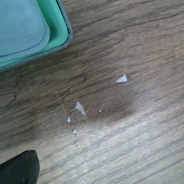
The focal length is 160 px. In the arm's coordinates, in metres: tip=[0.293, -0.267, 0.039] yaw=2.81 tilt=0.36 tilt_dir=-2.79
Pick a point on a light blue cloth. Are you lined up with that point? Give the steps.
Light blue cloth: pixel (7, 23)
Spot straight below the gripper: (102, 137)
Error right in the image ≈ -0.052 m
Error up in the image ≈ 0.075 m
Image right, in the arm's axes = (cos(yaw), sin(yaw)) = (cos(2.81), sin(2.81)) = (-0.946, 0.326)
Image up, in the arm's axes = (-sin(yaw), cos(yaw)) = (-0.326, -0.946)
Move = error right × image right + error up × image up = -0.052 × (-0.946, 0.326) + 0.075 × (-0.326, -0.946) = (0.025, -0.088) m
Goal = tip + move = (0.293, -0.267) + (0.025, -0.088) = (0.318, -0.355) m
Length of the move = √(0.025² + (-0.088)²) = 0.091 m
Lined up (within 0.02 m)? 0.091 ≥ 0.02, so no
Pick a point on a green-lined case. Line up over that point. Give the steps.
Green-lined case: pixel (63, 38)
Spot straight below the gripper: (102, 137)
Error right in the image ≈ -0.023 m
Error up in the image ≈ 0.068 m
Image right, in the arm's axes = (cos(yaw), sin(yaw)) = (cos(2.81), sin(2.81)) = (-0.946, 0.326)
Image up, in the arm's axes = (-sin(yaw), cos(yaw)) = (-0.326, -0.946)
Move = error right × image right + error up × image up = -0.023 × (-0.946, 0.326) + 0.068 × (-0.326, -0.946) = (0.000, -0.072) m
Goal = tip + move = (0.293, -0.267) + (0.000, -0.072) = (0.293, -0.339) m
Length of the move = √(0.000² + (-0.072)²) = 0.072 m
Lined up to begin with (within 0.02 m)? 0.072 ≥ 0.02, so no
